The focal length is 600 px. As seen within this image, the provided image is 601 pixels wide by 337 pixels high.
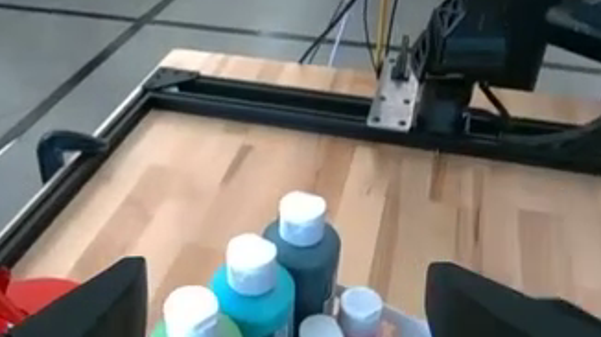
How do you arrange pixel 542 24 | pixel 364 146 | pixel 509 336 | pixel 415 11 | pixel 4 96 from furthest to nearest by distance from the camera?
1. pixel 415 11
2. pixel 4 96
3. pixel 542 24
4. pixel 364 146
5. pixel 509 336

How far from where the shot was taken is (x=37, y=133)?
2.204 metres

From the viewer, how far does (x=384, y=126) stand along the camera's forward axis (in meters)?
0.714

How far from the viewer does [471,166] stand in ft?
2.265

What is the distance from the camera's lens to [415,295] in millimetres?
530

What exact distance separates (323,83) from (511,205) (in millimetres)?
304

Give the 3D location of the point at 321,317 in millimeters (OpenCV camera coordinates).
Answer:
(12, 92, 369)

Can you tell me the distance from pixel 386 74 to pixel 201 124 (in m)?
0.251

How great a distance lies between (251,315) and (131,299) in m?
0.240

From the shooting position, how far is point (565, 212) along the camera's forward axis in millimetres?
631

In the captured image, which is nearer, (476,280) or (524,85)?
(476,280)

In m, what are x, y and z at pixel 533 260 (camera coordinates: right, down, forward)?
(0.212, 0.085, 0.573)

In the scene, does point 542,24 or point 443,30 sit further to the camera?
point 542,24

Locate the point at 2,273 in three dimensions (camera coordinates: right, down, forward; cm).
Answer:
(-21.0, 7.4, 39.8)

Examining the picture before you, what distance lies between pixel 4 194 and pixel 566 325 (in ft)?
6.843

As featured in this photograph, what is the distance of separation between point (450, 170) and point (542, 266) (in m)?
0.154

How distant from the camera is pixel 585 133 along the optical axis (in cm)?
67.4

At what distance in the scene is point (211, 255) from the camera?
556 mm

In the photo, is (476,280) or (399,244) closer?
(476,280)

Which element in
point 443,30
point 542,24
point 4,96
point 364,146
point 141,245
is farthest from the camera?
point 4,96

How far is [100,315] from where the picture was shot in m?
0.077

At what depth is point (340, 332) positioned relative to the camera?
0.364 meters

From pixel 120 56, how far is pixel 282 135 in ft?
7.350
